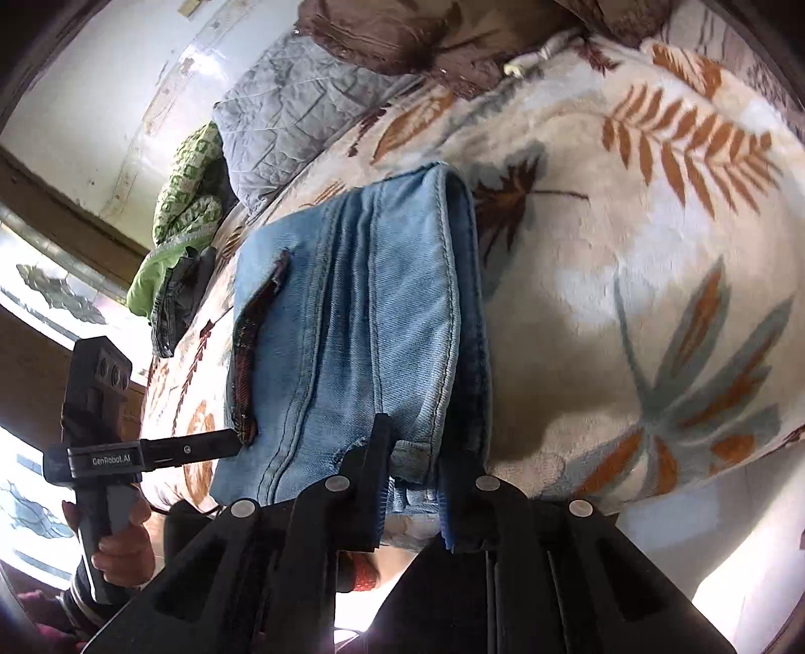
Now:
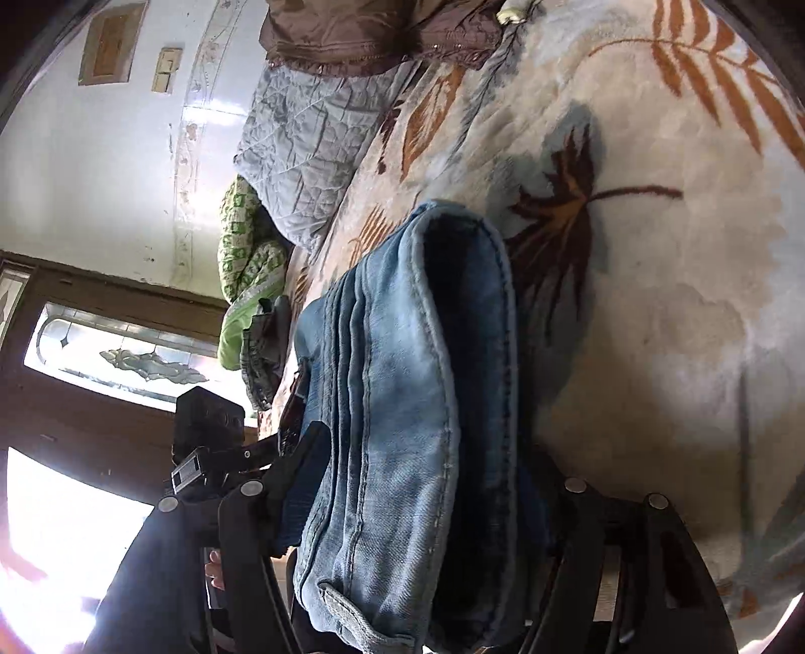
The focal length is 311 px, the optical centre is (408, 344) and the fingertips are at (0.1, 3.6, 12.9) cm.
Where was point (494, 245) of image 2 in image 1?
[468, 202]
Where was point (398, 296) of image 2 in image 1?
[414, 205]
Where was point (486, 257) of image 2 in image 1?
[462, 208]
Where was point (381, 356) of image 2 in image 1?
[388, 247]
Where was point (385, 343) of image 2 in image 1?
[392, 238]
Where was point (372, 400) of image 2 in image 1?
[377, 280]
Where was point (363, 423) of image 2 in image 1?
[368, 299]
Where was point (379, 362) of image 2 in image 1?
[386, 251]
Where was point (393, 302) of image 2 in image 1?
[407, 209]
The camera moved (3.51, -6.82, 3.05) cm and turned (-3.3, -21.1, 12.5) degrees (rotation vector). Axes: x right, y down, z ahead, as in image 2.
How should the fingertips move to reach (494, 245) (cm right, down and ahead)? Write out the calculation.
Match in image 1: (468, 202)
Lens distortion: too large to triangulate
Depth by eye ≈ 11.0 cm
Right of the camera ≈ 3.3 cm
Down from the camera ≈ -3.8 cm
Offset = (right, down, depth) - fingertips = (3.3, -3.8, 11.0) - (0.1, 3.6, 12.9) = (3.2, -7.4, -1.9) cm
If I closed now, would that point be between the fingertips? no
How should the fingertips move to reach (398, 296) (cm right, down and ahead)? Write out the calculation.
Match in image 1: (414, 205)
Lens distortion: too large to triangulate
Depth by eye ≈ 11.0 cm
Right of the camera = (x - centre x) × depth / focal length = (398 - 408) × 11.0 / 311 = -0.4 cm
Down from the camera = (y - centre y) × depth / focal length = (296 - 344) × 11.0 / 311 = -1.7 cm
Offset = (right, down, depth) - fingertips = (-0.4, -1.7, 11.0) - (0.1, 3.6, 12.9) = (-0.5, -5.3, -1.9) cm
If I closed now, would that point be between the fingertips? no
